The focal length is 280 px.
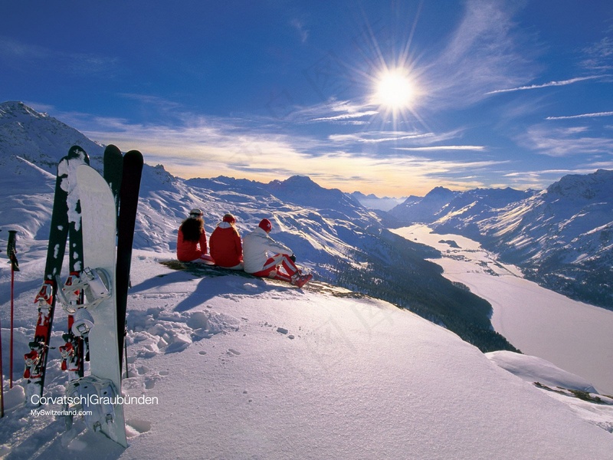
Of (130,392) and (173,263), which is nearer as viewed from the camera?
(130,392)

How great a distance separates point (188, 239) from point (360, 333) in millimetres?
6944

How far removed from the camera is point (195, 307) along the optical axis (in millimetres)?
5875

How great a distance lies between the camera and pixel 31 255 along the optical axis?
10180 millimetres

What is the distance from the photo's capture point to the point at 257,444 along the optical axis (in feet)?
8.59

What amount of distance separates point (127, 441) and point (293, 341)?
9.29 feet

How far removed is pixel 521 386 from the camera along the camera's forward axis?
5.10 metres

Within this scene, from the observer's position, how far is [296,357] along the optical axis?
4.39 metres

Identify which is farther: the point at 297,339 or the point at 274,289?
the point at 274,289

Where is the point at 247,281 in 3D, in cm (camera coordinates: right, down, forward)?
(-186, 164, 891)

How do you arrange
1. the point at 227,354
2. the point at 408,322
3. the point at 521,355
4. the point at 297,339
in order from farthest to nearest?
the point at 521,355
the point at 408,322
the point at 297,339
the point at 227,354

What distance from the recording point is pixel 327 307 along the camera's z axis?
8008 millimetres

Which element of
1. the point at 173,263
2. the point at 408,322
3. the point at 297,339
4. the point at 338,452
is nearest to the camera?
the point at 338,452

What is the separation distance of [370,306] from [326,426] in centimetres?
722

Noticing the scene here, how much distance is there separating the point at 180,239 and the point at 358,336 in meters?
7.34

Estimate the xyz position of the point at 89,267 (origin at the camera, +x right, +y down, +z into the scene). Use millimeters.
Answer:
(-2397, 410, 3090)

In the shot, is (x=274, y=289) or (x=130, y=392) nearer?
(x=130, y=392)

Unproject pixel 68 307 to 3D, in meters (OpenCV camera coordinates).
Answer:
(-2.19, 0.71, 2.57)

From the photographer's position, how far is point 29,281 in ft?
21.5

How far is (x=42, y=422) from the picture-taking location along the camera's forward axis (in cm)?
270

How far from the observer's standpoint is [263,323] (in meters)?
5.69

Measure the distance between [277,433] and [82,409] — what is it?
188cm

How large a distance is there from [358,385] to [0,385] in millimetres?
4016
